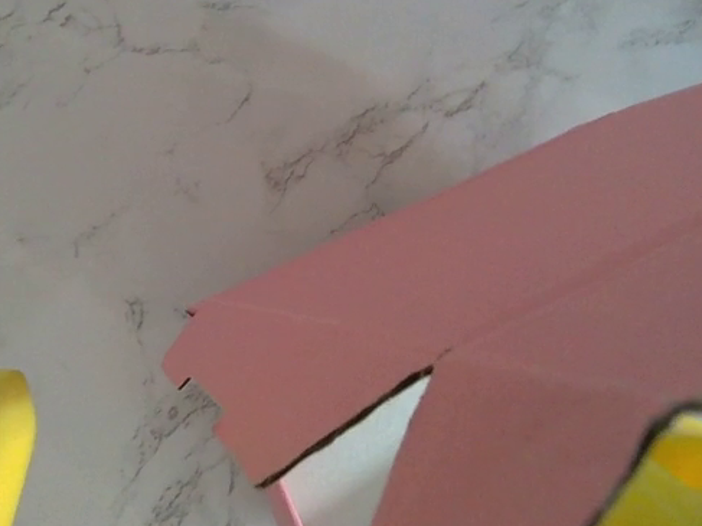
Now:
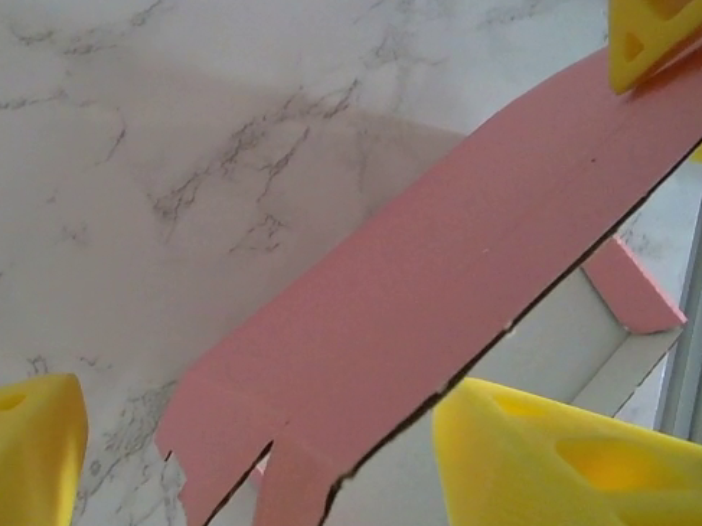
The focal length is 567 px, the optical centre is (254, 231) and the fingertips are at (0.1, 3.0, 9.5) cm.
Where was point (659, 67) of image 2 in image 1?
out of view
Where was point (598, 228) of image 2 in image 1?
out of view
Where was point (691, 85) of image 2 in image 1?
out of view
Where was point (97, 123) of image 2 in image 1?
[224, 82]
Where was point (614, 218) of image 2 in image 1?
out of view
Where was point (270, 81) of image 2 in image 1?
[398, 68]
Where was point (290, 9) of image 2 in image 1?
out of view
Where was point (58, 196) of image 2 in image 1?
[176, 149]
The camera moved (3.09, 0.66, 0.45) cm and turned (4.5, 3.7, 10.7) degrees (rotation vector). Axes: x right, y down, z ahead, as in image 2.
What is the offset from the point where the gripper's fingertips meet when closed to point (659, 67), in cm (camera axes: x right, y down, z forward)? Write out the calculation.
In image 1: out of view, so can't triangulate
Estimated depth ≈ 12.5 cm
Right of the camera ≈ 9.1 cm
Down from the camera ≈ -3.7 cm
From the fingertips = (right, down, depth) − fingertips = (9.1, -3.7, 12.5) − (0.1, 3.0, 9.5) = (9.0, -6.7, 3.0) cm
Is that point where the fingertips would close? no
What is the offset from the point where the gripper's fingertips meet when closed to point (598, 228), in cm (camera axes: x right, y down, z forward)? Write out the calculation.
In image 1: out of view, so can't triangulate
Estimated depth ≈ 9.4 cm
Right of the camera = (x − centre x) × depth ÷ focal length = (598 − 254) × 9.4 ÷ 567 = 5.7 cm
Down from the camera = (y − centre y) × depth ÷ focal length = (228 − 231) × 9.4 ÷ 567 = 0.0 cm
From the fingertips = (right, down, depth) − fingertips = (5.7, 0.0, 9.4) − (0.1, 3.0, 9.5) = (5.6, -3.0, -0.1) cm
Is that point where the fingertips would close? no
